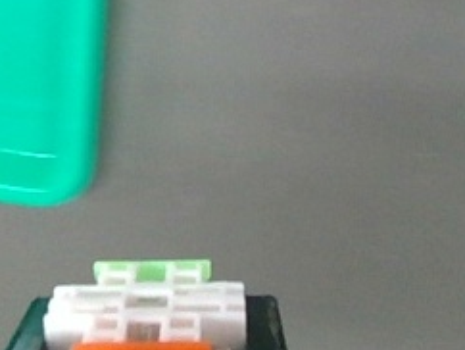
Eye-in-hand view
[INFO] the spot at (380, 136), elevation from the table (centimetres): 0
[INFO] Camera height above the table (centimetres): 45
